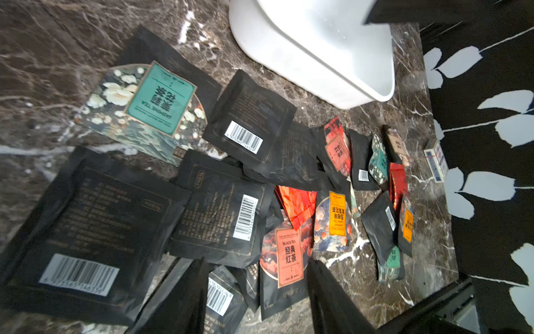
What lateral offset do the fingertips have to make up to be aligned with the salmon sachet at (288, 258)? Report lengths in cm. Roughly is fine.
3 centimetres right
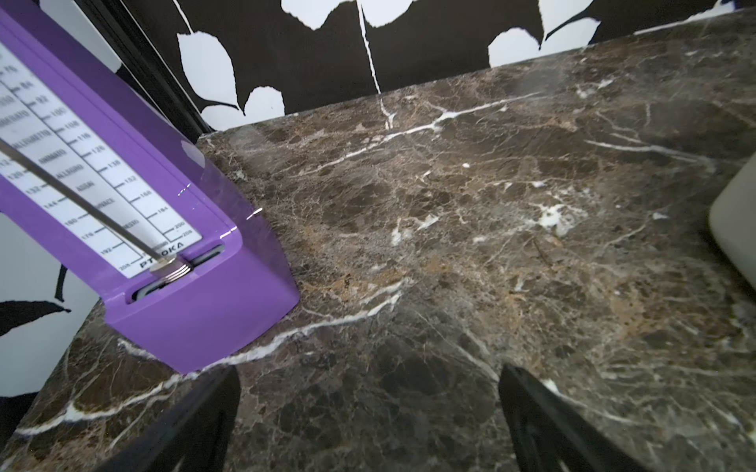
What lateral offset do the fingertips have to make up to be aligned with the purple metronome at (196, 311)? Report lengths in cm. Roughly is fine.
11 centimetres left
